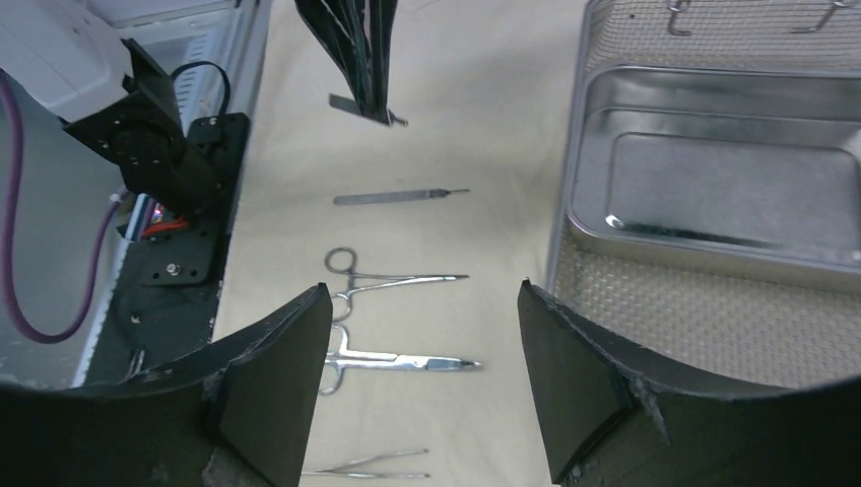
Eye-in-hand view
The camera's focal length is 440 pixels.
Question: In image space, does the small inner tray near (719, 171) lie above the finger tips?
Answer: yes

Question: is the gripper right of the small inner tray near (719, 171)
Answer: no

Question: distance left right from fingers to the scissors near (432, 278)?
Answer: 0.5 centimetres right

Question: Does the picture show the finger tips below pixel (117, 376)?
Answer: no

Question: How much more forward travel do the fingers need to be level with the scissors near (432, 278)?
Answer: 12.4 centimetres

